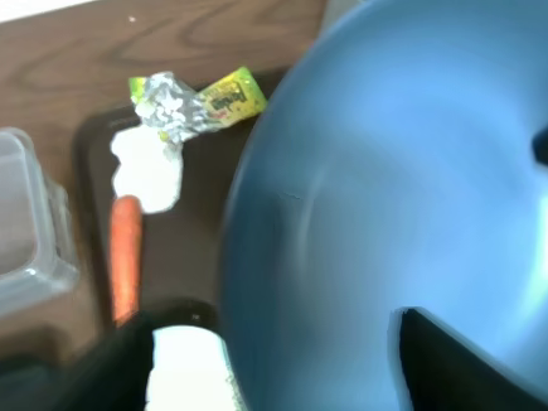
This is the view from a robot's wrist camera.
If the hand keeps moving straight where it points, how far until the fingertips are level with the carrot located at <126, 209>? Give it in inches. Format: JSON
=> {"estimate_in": 10.5}
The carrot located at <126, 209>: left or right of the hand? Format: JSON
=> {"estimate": "left"}
